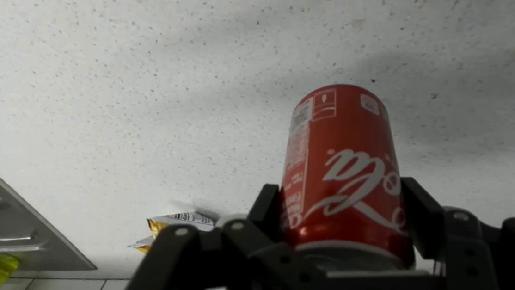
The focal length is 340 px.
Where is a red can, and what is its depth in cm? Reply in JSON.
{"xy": [343, 221], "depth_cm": 12.3}
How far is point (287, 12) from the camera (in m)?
0.27
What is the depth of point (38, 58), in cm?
34.9
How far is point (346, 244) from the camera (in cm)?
11.9
